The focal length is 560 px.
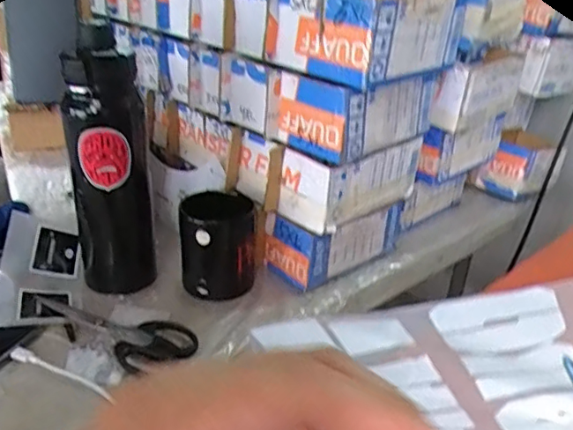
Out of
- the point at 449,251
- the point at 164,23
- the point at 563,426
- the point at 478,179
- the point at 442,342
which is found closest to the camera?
the point at 563,426

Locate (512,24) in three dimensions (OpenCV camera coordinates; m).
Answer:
(0.299, -0.253, 0.736)

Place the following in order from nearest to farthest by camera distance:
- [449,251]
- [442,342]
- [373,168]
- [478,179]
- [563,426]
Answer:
[563,426], [442,342], [373,168], [449,251], [478,179]

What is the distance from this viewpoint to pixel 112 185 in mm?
554

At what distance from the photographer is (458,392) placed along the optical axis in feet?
1.047

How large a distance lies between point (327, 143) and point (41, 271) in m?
0.345

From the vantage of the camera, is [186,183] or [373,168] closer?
[373,168]

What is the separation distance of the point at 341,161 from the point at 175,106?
283 mm

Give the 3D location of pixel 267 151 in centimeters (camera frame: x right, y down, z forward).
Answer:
(-2.1, -7.0, 60.9)

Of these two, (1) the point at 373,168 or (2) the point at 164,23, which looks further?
(2) the point at 164,23

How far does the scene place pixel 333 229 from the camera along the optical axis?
601 millimetres

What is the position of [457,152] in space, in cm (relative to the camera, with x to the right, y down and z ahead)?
(22.6, -8.2, 73.2)

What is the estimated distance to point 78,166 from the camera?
54.5cm

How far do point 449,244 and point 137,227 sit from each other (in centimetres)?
41.6

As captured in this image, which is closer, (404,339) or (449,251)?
(404,339)

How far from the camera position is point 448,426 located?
0.967ft

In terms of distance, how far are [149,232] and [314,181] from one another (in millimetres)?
202

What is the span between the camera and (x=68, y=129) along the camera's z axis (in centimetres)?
54.5

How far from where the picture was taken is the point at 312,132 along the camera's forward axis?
1.834 ft

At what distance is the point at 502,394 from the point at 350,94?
0.993ft

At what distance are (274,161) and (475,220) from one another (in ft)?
1.221

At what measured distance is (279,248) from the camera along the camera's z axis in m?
0.656

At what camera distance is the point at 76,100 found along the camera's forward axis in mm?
528
